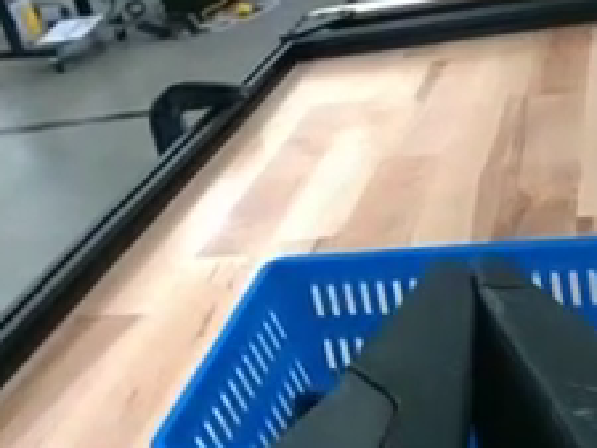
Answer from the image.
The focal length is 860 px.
How far does point <258, 115> lie from the point of view of this shot in centimetres?
Answer: 70
How far does point <80, 104> lie from the point of view of this shot in centimetres?
Answer: 369
How far does point <192, 197> lie from the point of view of this shot in centimetres?
Answer: 59
How far does point <11, 287> lie from the point of view of this shot in centimetres?
Answer: 242
How far does point <96, 3> lie from the point of view of this shot in centimetres?
Answer: 470
How far does point <133, 33> lie from the point of view of this shot in centimetres?
Answer: 451
How far is it from point <192, 197> over to point <96, 3> in centimetres?
Answer: 439
Estimate depth: point <412, 401>. Answer in centimetres.
Answer: 7
